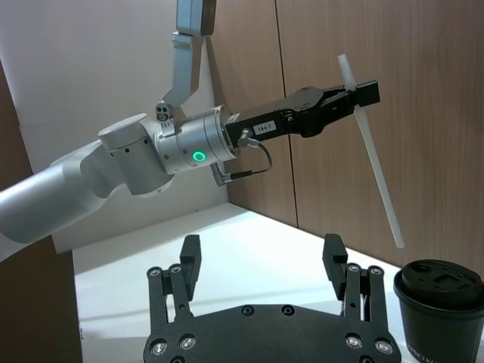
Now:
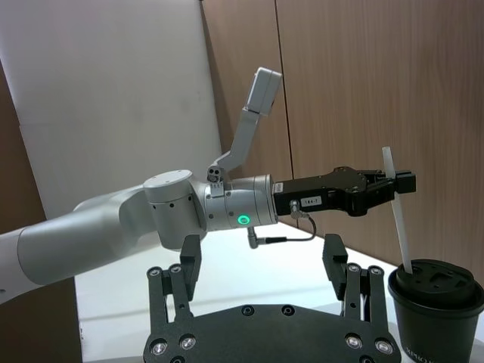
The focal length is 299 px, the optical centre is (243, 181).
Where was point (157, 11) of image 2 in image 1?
[157, 11]
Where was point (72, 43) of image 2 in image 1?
[72, 43]
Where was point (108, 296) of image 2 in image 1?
[108, 296]
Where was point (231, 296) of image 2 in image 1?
[231, 296]
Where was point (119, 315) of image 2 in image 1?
[119, 315]
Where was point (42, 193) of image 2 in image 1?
hidden
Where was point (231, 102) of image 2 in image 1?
[231, 102]
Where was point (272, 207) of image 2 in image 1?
moved
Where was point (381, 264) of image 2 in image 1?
[382, 264]
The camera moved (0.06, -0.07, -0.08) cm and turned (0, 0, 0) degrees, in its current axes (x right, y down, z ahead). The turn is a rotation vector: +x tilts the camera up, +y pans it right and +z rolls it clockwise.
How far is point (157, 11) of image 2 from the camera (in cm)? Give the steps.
In image 1: (157, 11)
Lens distortion: small
With the camera's turn undone = (157, 11) rotated by (0, 0, 0) degrees = (157, 11)
Parallax in x = 157 - 157 = 0 px, too small to triangulate
Estimated depth: about 88.3 cm
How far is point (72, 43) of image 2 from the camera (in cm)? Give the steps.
In image 1: (72, 43)
Lens distortion: small
With the camera's turn undone = (72, 43) rotated by (0, 0, 0) degrees = (72, 43)
Parallax in x = 72 - 72 = 0 px, too small to triangulate
Estimated depth: about 79.4 cm
